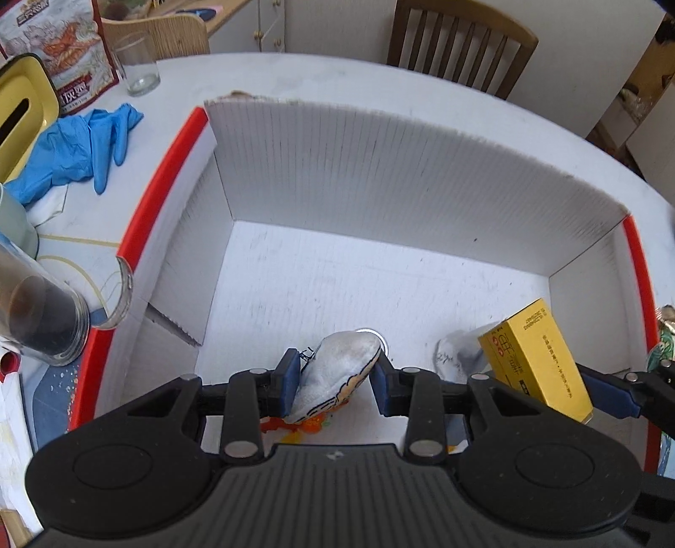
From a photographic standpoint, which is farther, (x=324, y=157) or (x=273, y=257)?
(x=273, y=257)

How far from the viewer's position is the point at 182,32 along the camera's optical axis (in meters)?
0.312

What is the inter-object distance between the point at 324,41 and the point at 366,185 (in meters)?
0.969

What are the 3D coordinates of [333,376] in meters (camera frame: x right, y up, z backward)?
(0.000, -0.039, -0.125)

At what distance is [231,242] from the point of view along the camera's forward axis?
0.733ft

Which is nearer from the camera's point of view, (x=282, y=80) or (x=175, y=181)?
(x=175, y=181)

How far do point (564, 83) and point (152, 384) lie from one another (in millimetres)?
1375

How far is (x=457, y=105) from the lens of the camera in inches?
12.82

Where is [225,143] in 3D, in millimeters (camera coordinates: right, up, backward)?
(-62, 79, -161)

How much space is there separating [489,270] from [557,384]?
13.1 centimetres

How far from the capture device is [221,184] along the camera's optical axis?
191 millimetres

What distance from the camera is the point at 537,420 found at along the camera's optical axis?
0.198ft

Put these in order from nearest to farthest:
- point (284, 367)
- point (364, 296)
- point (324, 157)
point (284, 367)
point (324, 157)
point (364, 296)

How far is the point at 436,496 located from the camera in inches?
1.77

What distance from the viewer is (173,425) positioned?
0.063 metres

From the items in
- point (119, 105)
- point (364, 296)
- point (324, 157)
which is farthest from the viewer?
point (119, 105)

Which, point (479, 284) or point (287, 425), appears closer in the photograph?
point (287, 425)

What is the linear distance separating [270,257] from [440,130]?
0.462 ft

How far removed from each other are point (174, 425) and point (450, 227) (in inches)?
7.81

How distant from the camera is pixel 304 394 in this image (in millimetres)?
123

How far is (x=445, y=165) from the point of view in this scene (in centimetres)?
16.0

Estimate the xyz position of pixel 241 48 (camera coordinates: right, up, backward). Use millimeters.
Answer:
(-183, 458, -480)

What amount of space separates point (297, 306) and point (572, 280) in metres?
0.217
